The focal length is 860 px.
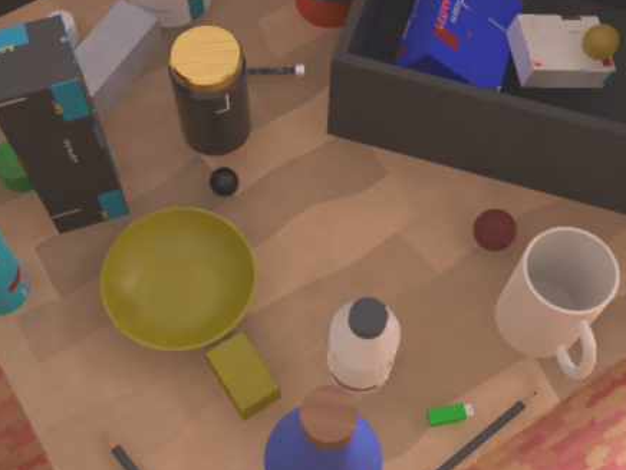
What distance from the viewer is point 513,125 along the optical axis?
77.5 cm

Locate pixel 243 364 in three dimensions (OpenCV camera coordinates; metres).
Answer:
(-0.060, 0.111, 0.736)

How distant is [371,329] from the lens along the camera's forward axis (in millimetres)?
655

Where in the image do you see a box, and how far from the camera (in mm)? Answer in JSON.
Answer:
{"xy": [556, 52], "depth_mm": 826}

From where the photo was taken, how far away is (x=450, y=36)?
0.821 m

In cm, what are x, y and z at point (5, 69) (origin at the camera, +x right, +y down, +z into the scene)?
(-23.0, -12.3, 64.4)

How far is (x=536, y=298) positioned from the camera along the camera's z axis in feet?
2.261

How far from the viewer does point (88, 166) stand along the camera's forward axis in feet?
2.432

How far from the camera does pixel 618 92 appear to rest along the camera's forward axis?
903 mm

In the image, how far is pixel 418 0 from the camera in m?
0.887

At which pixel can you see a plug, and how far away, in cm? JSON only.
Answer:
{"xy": [450, 414], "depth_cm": 74.0}

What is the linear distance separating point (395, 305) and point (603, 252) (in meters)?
0.189

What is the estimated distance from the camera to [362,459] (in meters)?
0.516
